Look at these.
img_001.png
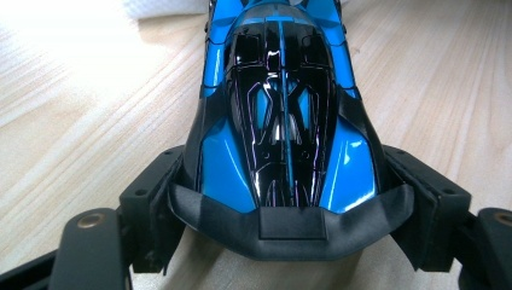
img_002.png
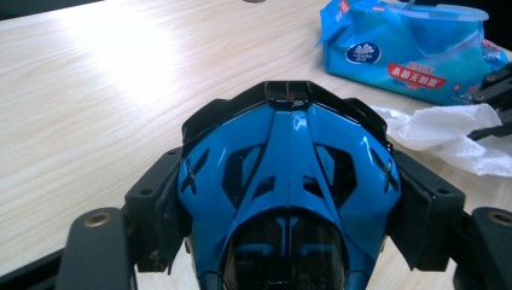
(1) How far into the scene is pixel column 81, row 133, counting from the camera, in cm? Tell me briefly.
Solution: Approximately 21.7 cm.
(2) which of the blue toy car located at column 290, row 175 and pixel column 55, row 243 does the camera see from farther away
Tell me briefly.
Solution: The more distant is pixel column 55, row 243.
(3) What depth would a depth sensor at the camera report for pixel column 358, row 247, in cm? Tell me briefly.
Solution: Maybe 7.4 cm.
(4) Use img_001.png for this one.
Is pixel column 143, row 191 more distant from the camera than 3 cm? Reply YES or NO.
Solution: YES
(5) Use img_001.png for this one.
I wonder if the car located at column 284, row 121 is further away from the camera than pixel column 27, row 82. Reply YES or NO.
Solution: NO
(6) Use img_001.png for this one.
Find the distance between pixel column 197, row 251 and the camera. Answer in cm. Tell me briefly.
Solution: Somewhere near 9.6 cm.
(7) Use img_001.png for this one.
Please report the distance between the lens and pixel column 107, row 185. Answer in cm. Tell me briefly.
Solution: The camera is 10.8 cm from pixel column 107, row 185.
